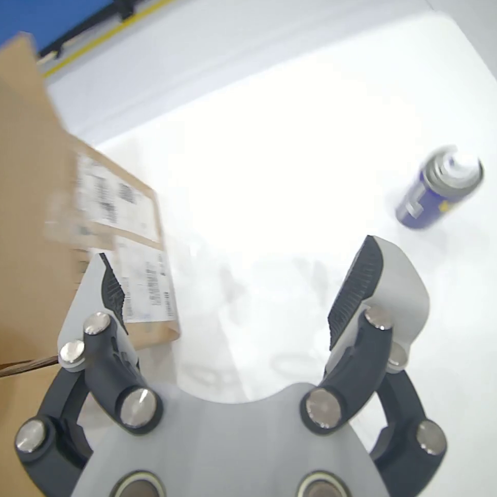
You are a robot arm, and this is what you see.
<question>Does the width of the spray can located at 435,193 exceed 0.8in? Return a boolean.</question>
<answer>true</answer>
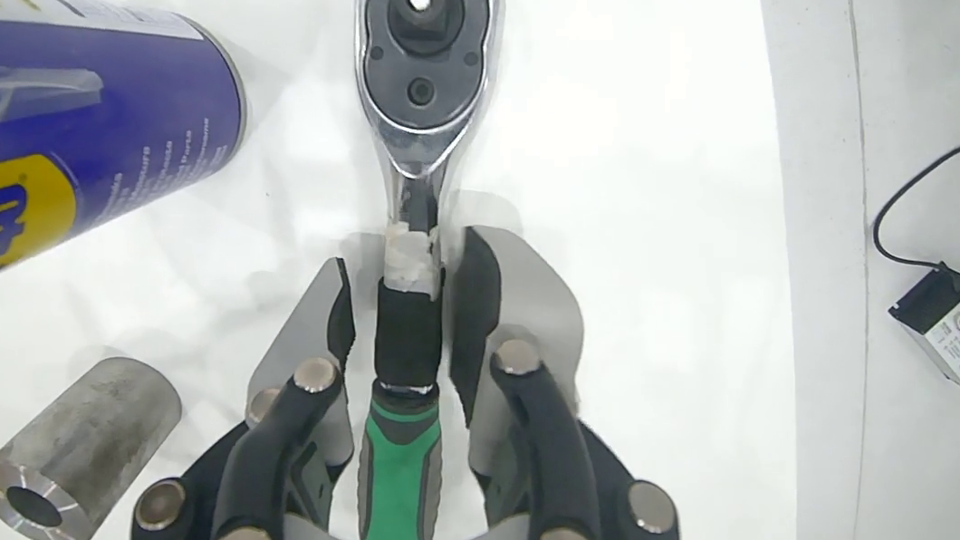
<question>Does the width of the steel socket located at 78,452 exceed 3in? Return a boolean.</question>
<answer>false</answer>
